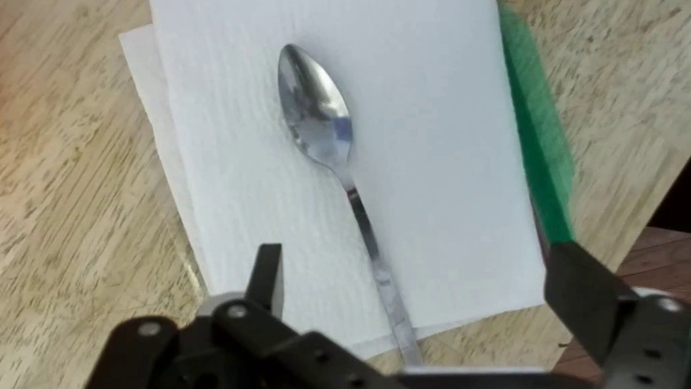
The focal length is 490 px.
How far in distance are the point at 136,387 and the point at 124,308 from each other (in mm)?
140

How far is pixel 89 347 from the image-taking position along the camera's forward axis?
21.1 centimetres

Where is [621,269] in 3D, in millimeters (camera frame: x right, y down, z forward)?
(646, 176, 1179)

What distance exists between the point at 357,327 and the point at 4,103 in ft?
0.591

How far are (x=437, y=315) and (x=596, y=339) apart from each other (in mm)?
92

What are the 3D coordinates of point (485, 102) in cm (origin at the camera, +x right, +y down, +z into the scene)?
(6.2, -4.0, 22.0)

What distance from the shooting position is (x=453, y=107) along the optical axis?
8.59 inches

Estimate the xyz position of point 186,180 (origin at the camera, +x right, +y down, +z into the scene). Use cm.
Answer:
(-6.8, -0.6, 20.8)

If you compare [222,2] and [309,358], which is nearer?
[309,358]

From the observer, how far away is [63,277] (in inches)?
8.23

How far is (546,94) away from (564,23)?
0.114 feet

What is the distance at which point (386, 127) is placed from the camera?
0.705 ft

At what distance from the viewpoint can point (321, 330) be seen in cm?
21.5

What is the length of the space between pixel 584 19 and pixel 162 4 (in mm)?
193

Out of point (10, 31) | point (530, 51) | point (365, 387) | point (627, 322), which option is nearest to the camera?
point (365, 387)

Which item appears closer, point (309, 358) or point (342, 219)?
point (309, 358)

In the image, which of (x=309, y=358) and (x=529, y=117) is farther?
(x=529, y=117)

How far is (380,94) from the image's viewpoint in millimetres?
214

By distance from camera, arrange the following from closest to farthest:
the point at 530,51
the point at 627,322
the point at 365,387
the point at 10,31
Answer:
the point at 365,387, the point at 627,322, the point at 10,31, the point at 530,51

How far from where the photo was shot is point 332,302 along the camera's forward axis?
215mm

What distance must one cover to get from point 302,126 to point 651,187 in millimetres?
172

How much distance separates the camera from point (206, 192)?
0.683 ft

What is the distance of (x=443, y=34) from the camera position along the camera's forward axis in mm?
216
